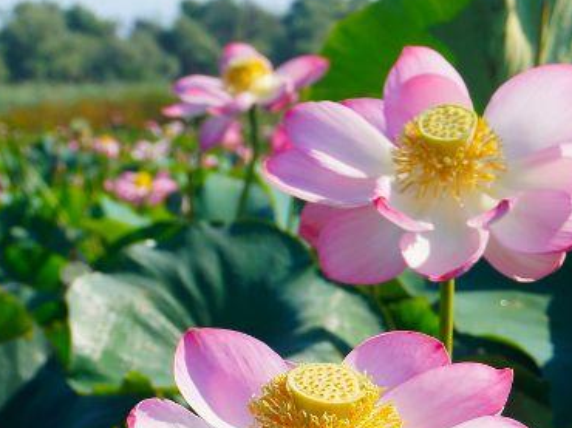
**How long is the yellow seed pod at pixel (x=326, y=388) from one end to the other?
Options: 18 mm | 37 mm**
37 mm

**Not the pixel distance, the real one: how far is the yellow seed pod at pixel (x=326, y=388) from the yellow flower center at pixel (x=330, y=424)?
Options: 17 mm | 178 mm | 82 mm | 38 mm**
17 mm

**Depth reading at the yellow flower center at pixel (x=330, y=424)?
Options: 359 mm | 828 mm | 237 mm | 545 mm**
828 mm

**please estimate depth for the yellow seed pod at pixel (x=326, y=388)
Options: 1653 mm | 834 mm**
834 mm

